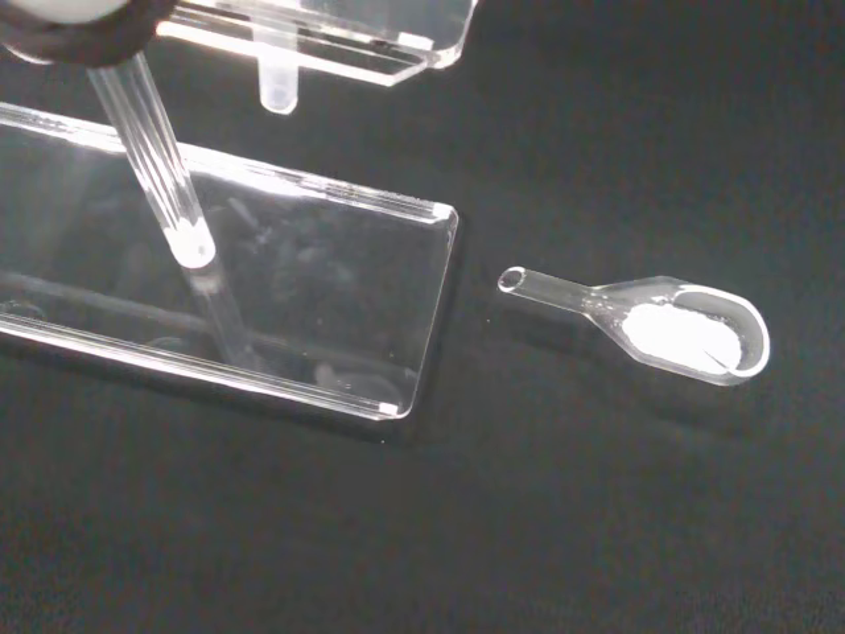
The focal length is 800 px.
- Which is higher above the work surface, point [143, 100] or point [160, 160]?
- point [143, 100]
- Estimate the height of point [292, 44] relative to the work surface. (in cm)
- 17.6cm
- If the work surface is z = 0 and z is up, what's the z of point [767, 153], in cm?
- 0.0cm
